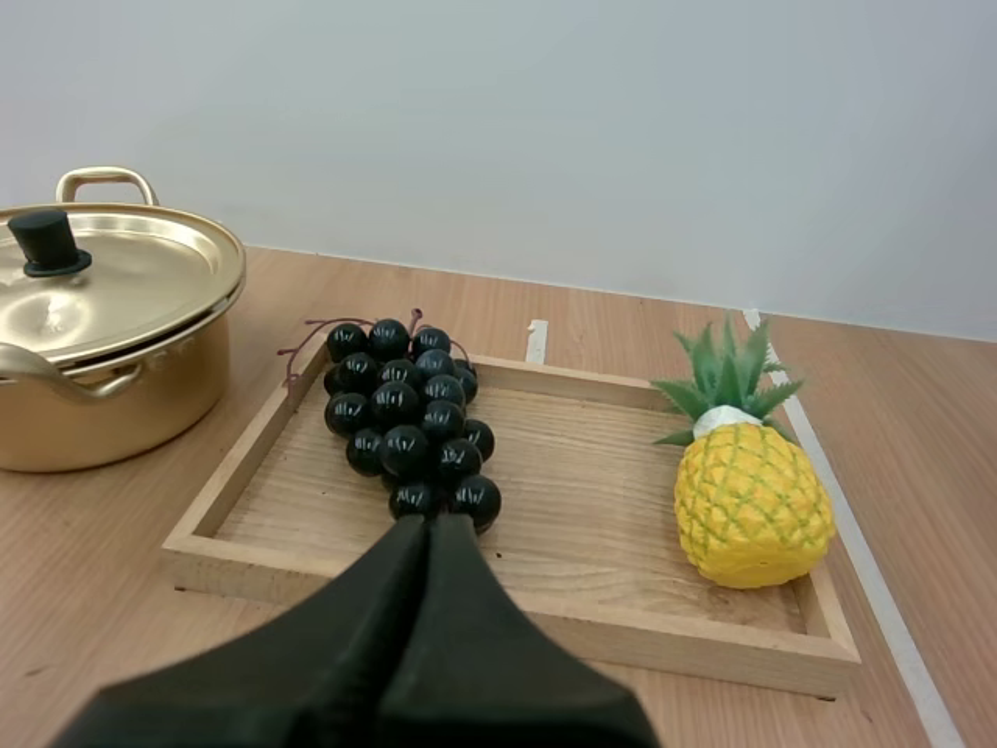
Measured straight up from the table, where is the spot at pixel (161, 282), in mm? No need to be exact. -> 70 mm
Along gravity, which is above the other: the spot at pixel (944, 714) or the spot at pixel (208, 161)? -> the spot at pixel (208, 161)
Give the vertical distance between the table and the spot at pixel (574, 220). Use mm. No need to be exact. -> 55 mm
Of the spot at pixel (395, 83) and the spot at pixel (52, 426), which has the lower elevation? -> the spot at pixel (52, 426)
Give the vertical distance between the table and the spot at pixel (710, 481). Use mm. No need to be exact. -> 56 mm
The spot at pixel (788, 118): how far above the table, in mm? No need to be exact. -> 141 mm
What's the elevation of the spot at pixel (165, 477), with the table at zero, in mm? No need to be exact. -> 0 mm
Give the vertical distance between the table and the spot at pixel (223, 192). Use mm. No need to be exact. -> 42 mm
